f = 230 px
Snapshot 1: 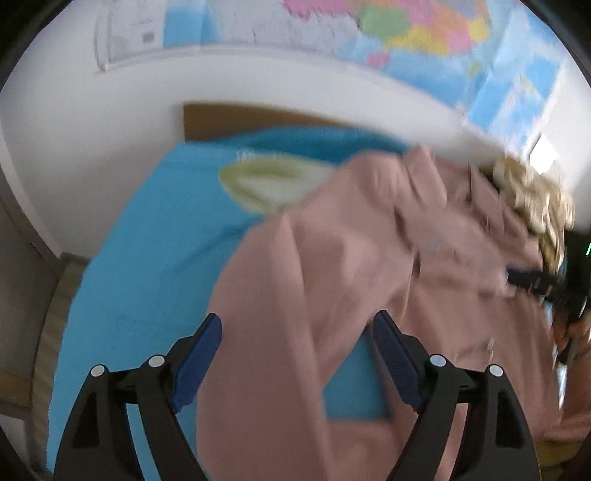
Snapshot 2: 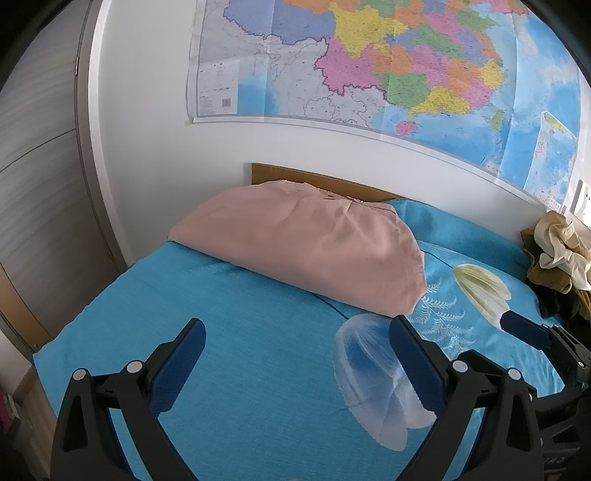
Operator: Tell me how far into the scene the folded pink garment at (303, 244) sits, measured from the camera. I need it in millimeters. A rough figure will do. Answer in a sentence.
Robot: The z-distance from the camera to the folded pink garment at (303, 244) is 250 millimetres.
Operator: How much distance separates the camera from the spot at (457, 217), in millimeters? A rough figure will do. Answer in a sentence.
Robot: Along the camera's viewing axis, the spot at (457, 217) is 352 millimetres out.
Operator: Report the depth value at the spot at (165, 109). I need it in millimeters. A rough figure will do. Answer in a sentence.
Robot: From the viewpoint of this photo, the spot at (165, 109) is 485 millimetres away.
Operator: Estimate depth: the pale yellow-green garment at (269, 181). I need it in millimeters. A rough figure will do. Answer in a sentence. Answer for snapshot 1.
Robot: From where the picture was taken, the pale yellow-green garment at (269, 181) is about 259 millimetres away.
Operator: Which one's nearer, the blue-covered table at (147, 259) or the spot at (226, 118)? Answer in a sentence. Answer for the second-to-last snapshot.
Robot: From the camera's viewpoint, the closer of the blue-covered table at (147, 259) and the spot at (226, 118) is the blue-covered table at (147, 259).
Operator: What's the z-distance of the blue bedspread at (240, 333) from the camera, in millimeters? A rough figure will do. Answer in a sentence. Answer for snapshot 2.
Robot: Looking through the camera, the blue bedspread at (240, 333) is about 194 millimetres away.
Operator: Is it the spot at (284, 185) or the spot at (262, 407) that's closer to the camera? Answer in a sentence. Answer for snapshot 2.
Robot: Comparing how far the spot at (284, 185) and the spot at (262, 407) are from the camera, the nearer is the spot at (262, 407).
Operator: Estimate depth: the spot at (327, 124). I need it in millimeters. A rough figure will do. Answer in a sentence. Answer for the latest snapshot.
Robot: The image puts the spot at (327, 124) at a depth of 380 millimetres.
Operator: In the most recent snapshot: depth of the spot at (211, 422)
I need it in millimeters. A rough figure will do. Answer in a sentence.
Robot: The distance from the camera to the spot at (211, 422) comes out to 125 millimetres.
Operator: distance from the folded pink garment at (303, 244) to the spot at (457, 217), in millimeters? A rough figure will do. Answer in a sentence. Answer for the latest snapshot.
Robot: Taking depth into account, the folded pink garment at (303, 244) and the spot at (457, 217) are 323 millimetres apart.
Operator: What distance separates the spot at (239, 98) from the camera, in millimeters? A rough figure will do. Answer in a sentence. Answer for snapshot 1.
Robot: The camera is separated from the spot at (239, 98) by 284 millimetres.
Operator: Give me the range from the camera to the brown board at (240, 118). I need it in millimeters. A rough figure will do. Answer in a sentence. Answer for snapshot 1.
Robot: The brown board at (240, 118) has a depth from the camera of 304 millimetres.
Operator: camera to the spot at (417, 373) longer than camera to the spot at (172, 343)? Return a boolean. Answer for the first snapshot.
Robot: False
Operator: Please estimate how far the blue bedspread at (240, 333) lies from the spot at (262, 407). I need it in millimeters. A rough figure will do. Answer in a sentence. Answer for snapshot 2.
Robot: A string stretched from the blue bedspread at (240, 333) to the spot at (262, 407) would measure 73 millimetres.
